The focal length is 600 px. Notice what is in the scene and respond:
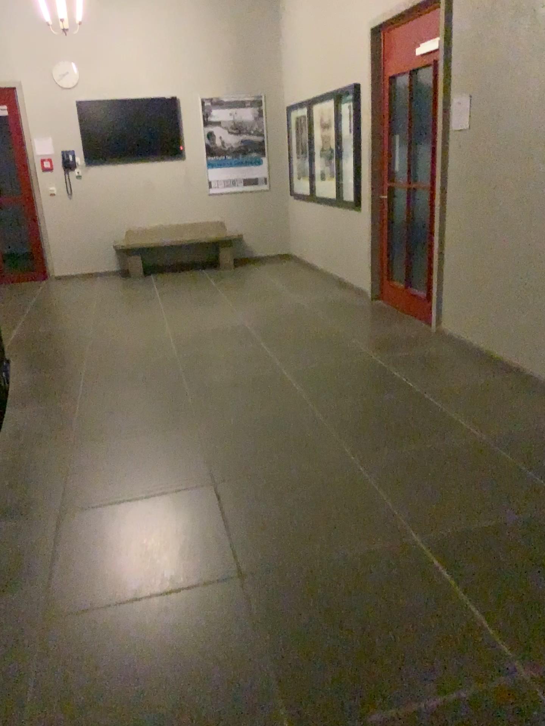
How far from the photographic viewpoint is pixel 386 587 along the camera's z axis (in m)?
2.06

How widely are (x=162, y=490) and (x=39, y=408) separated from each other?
1414mm

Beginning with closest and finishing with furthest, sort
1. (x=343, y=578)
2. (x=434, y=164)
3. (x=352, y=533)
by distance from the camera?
(x=343, y=578) → (x=352, y=533) → (x=434, y=164)

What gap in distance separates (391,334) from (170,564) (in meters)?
2.94

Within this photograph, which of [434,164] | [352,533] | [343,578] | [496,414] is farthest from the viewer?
[434,164]

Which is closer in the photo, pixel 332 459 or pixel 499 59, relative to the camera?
pixel 332 459

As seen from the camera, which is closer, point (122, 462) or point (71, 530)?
point (71, 530)

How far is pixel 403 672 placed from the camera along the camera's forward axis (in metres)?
1.72

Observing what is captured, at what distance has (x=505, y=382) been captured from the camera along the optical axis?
3670 millimetres

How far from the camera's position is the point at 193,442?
10.5 feet

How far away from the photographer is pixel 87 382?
4.16 m

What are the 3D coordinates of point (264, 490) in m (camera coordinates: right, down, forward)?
(-0.03, 0.61, 2.69)

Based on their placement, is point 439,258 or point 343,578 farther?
point 439,258

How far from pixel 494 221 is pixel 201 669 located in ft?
10.4

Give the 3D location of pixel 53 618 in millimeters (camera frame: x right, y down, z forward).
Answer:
(-726, 880, 2012)

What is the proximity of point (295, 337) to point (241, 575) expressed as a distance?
2.83 m

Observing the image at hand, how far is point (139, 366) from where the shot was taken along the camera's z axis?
4.43 meters

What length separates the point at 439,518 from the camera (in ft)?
7.90

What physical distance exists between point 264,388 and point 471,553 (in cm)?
189

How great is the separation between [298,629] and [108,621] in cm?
63

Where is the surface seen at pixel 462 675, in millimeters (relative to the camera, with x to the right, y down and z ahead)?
(537, 899, 1691)

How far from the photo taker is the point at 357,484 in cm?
269

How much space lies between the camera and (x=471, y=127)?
4.01m
